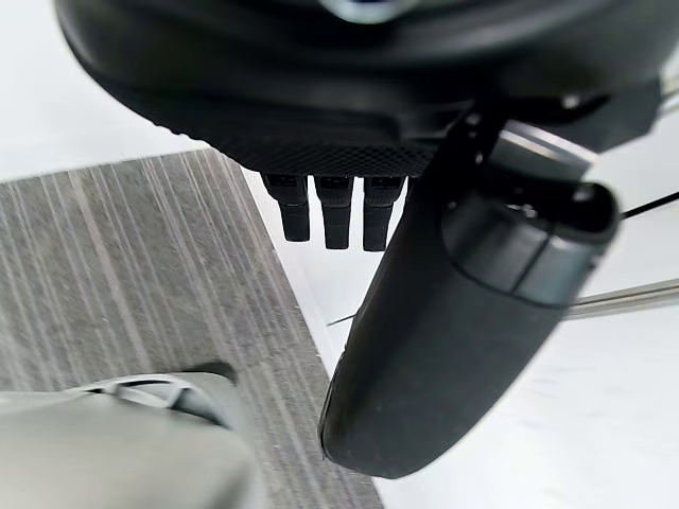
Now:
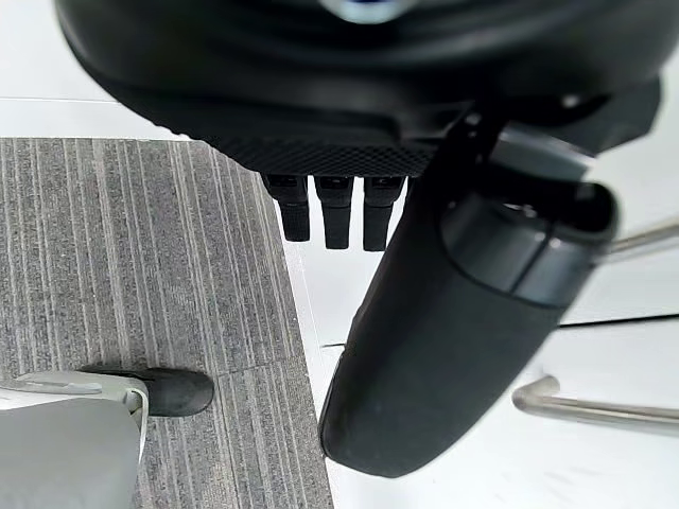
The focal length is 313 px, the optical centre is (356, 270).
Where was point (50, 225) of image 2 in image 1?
[47, 261]
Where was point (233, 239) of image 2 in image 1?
[223, 242]
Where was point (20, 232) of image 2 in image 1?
[21, 273]
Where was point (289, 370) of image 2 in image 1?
[301, 354]
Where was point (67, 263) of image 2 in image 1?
[72, 294]
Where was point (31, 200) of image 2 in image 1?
[24, 241]
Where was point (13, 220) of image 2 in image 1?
[12, 263]
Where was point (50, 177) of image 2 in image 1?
[36, 215]
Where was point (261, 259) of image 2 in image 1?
[253, 256]
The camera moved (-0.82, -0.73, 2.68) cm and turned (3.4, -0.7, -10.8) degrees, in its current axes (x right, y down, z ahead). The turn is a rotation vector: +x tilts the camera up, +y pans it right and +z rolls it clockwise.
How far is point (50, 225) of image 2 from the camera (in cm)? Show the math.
Match in image 1: (47, 261)
Lens distortion: small
Corrected for the turn = (47, 261) rotated by (-3.4, 0.7, 10.8) degrees = (61, 223)
Disparity in x = 61 − 50 = 11 px
Pixels from centre = 61 − 356 = -295 px
Depth = (focal length × move right − pixels from centre × move ahead) ÷ disparity = (313 × (-0.82) − (-295) × 2.68) ÷ 11 = (-256.66 − (-790.6)) ÷ 11 = 533.94 ÷ 11 = 48.5 cm
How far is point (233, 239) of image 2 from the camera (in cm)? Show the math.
Match in image 1: (223, 242)
Lens distortion: small
Corrected for the turn = (223, 242) rotated by (-3.4, 0.7, 10.8) degrees = (234, 237)
Disparity in y = 237 − 239 = -2 px, too small to triangulate
Depth by eye ≈ 59.0 cm
